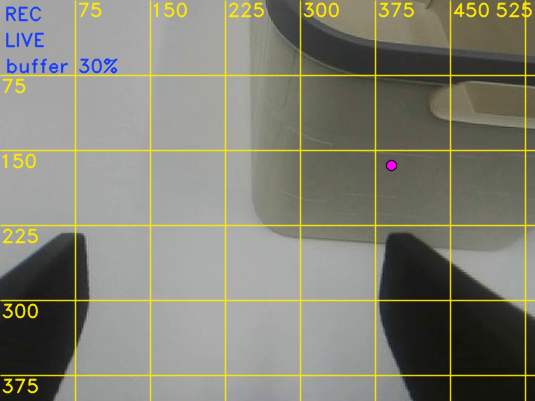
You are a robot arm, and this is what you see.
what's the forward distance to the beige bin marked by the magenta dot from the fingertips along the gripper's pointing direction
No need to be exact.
177 mm

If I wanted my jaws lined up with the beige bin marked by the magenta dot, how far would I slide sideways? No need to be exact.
Right 96 mm

